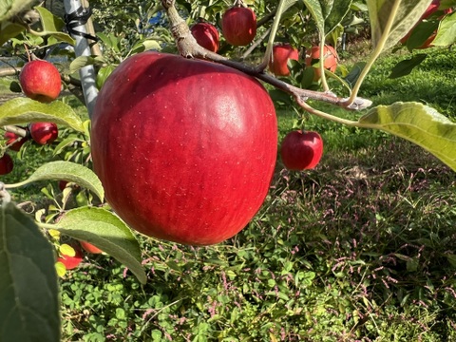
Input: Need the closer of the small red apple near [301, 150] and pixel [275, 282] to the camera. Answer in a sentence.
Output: In the depth comparison of the small red apple near [301, 150] and pixel [275, 282], the closer one is the small red apple near [301, 150].
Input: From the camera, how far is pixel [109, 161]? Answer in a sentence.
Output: The estimated depth of pixel [109, 161] from the camera is 0.64 m.
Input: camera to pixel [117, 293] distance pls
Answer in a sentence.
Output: The camera sees pixel [117, 293] at a depth of 1.60 m.
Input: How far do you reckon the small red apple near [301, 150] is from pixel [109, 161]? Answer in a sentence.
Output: The vector from the small red apple near [301, 150] to pixel [109, 161] has a length of 0.74 m.
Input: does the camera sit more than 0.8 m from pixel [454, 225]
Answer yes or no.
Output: yes
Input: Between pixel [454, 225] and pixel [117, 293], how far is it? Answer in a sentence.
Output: Pixel [117, 293] and pixel [454, 225] are 0.87 m apart.
